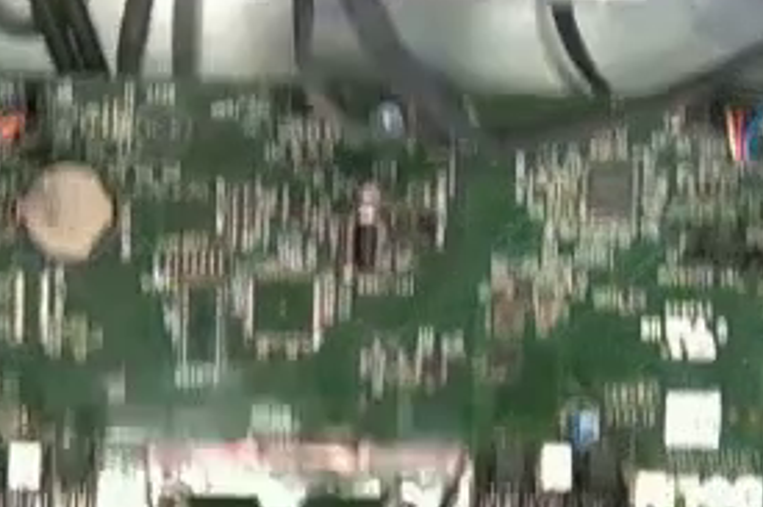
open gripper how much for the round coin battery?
0.020m
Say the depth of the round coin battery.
0.244m
